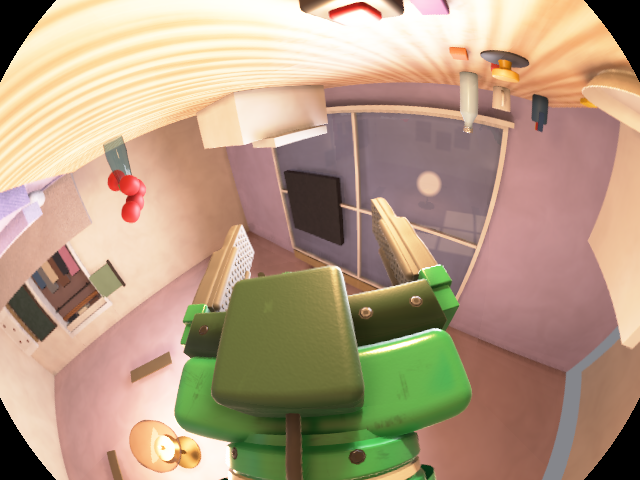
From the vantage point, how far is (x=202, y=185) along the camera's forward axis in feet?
8.993

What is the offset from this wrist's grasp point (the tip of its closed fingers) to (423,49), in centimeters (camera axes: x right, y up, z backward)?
(21.0, 36.0, -10.8)

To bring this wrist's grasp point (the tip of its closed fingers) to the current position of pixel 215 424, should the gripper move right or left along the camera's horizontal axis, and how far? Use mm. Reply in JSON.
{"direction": "left", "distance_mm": 21}

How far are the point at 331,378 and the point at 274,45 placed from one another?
40.6 cm

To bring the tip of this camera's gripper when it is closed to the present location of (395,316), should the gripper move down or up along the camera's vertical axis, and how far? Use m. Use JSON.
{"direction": "down", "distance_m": 0.034}

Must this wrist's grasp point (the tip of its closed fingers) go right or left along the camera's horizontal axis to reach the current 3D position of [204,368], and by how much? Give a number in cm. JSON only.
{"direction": "left", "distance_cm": 3.0}

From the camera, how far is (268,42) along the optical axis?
22.3 centimetres

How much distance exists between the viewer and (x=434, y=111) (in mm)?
931

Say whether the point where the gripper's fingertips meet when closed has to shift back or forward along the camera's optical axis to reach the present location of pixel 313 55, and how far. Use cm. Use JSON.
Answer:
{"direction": "forward", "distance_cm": 18.1}

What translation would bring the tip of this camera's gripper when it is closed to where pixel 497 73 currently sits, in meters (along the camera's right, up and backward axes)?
(0.314, 0.277, -0.039)

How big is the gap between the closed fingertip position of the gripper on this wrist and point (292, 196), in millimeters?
2070

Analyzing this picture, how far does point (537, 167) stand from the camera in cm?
71.2

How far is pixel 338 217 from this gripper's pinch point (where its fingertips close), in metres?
1.741

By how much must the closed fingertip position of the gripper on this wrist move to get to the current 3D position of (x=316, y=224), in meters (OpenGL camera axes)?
(-0.026, 0.145, -1.981)

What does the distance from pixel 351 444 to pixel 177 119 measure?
4.399 ft

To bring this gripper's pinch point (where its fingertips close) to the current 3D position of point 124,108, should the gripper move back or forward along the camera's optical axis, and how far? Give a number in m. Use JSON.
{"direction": "forward", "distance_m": 0.098}

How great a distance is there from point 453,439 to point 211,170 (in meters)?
4.084

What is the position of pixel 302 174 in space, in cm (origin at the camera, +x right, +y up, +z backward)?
(-16.0, 59.7, -189.5)

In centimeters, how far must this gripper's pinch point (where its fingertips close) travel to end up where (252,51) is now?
33.5

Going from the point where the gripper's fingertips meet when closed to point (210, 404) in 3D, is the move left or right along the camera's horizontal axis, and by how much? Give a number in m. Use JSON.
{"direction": "left", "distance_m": 0.024}
